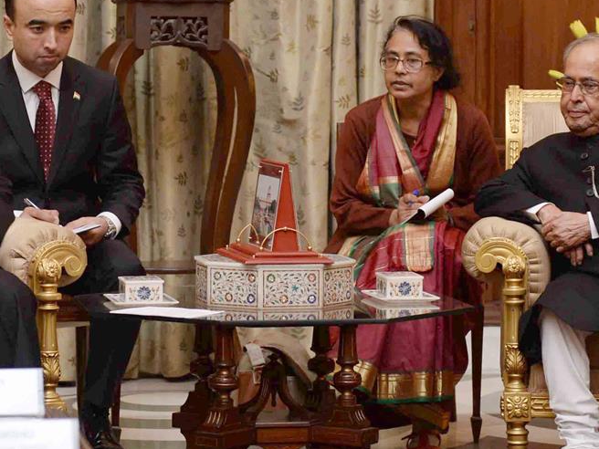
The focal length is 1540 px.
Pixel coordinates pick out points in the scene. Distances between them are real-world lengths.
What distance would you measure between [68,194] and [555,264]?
4.85 feet

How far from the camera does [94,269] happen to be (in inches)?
179

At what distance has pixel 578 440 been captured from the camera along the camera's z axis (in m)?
4.09

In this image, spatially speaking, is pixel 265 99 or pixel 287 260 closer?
pixel 287 260

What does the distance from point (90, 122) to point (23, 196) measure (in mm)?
308

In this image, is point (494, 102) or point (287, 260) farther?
point (494, 102)

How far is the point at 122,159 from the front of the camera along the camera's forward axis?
4767mm

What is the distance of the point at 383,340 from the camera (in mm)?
4595

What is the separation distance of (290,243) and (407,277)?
32 cm

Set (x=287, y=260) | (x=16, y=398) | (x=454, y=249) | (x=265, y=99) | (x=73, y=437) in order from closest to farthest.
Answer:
1. (x=73, y=437)
2. (x=16, y=398)
3. (x=287, y=260)
4. (x=454, y=249)
5. (x=265, y=99)

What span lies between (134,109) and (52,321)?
79.1 inches

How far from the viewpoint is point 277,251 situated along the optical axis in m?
3.96

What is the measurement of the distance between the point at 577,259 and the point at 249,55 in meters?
2.20

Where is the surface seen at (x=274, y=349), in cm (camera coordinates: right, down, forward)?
(-7, 35, 435)

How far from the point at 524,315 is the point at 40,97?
1.61 metres

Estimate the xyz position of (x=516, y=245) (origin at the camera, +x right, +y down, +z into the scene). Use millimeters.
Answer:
(590, 58, 4214)

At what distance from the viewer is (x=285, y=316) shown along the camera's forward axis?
381cm

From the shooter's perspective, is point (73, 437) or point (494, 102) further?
point (494, 102)

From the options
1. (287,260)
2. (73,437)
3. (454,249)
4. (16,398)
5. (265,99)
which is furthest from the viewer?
(265,99)

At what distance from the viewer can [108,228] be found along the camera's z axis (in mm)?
4572

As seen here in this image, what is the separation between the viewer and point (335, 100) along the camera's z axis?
20.1ft

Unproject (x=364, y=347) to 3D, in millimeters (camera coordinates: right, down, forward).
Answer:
(194, 366, 4609)

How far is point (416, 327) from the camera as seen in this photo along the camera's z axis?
459 cm
